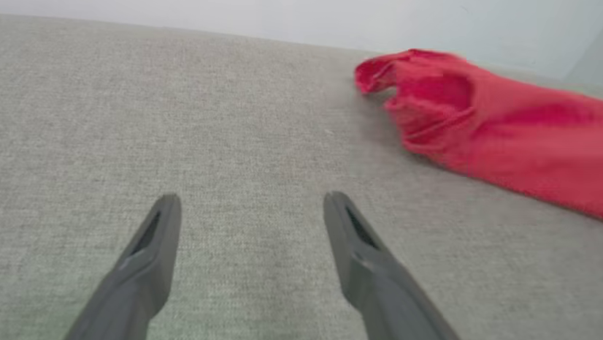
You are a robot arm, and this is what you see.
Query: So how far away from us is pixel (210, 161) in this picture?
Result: 17.9cm.
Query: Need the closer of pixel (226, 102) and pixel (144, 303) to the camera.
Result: Pixel (144, 303).
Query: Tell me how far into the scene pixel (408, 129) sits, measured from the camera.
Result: 21.5cm.
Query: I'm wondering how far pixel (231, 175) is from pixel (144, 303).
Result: 10.5cm.
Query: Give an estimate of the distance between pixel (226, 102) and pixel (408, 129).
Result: 10.9cm.
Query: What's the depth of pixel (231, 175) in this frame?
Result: 17.5cm.
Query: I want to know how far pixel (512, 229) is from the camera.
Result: 19.4cm.
